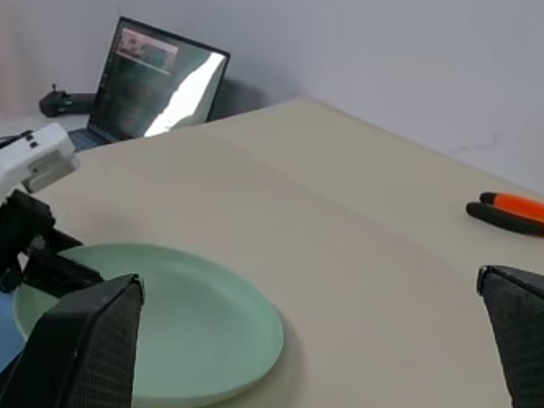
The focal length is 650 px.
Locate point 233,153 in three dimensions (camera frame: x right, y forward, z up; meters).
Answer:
(-0.046, 0.773, 0.060)

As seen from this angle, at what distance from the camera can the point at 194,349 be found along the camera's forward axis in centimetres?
45.0

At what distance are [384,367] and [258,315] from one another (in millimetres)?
102

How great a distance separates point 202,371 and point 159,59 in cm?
76.1

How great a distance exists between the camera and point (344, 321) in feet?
1.604

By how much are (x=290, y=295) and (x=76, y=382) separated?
0.455 metres

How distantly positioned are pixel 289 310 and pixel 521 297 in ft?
1.363

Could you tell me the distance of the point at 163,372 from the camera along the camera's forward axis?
1.402ft

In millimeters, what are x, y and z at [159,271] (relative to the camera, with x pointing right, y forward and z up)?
(-91, 521, -55)

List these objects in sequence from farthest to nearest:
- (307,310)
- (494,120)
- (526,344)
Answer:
1. (494,120)
2. (307,310)
3. (526,344)

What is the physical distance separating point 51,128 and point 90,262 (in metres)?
0.119

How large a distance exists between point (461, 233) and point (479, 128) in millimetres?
186

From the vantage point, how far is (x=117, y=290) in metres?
0.091

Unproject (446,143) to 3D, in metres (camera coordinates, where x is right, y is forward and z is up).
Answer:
(0.210, 0.790, 0.072)

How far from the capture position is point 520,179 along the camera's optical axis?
2.370 feet

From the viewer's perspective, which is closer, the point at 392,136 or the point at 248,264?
the point at 248,264

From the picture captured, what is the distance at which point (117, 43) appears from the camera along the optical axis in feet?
3.840

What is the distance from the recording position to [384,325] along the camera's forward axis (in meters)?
0.486

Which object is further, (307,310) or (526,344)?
(307,310)

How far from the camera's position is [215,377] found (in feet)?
1.393

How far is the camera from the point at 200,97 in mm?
1019

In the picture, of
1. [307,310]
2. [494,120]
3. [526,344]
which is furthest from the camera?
[494,120]

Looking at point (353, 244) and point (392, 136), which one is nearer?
point (353, 244)
